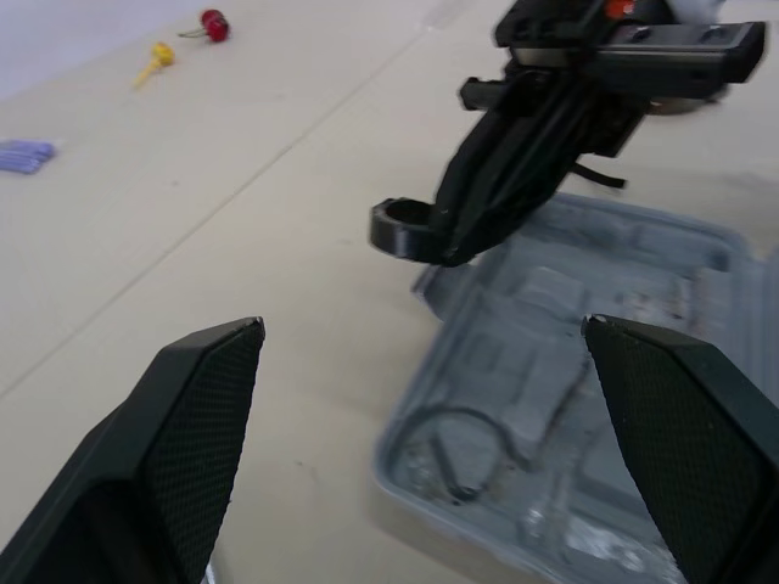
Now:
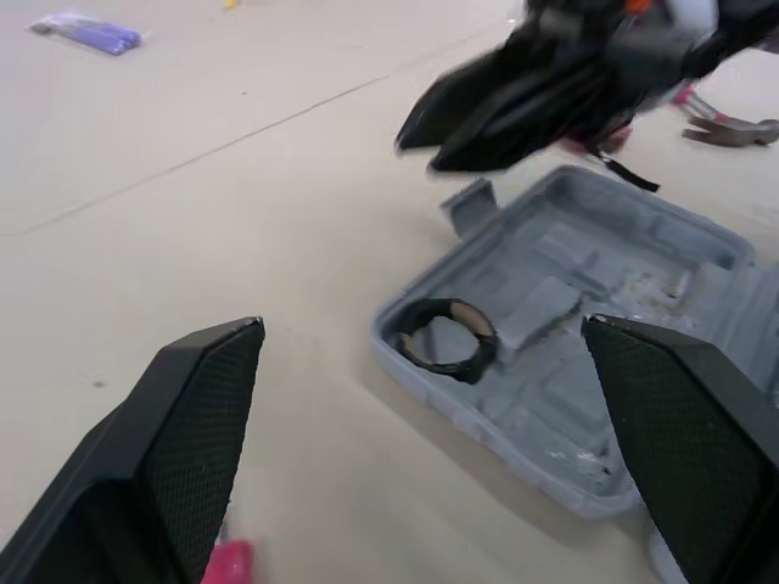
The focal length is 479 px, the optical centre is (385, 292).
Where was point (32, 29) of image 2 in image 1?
out of view
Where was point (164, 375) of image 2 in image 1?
on the gripper
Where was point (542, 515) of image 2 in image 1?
out of view
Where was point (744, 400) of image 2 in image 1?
on the gripper
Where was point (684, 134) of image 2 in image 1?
hidden
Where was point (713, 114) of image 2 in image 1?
hidden
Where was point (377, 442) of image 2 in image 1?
out of view
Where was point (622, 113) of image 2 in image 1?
moved
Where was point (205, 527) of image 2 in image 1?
on the gripper
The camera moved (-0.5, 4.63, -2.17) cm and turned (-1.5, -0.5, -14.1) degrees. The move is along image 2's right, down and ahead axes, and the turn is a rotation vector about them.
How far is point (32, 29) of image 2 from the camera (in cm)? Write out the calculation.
Same point in image 1: out of view, so can't triangulate
Depth by eye ≈ 48.1 cm
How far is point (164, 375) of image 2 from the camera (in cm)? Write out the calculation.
Same point in image 1: it moves with the camera, so can't triangulate
Depth by eye ≈ 6.8 cm
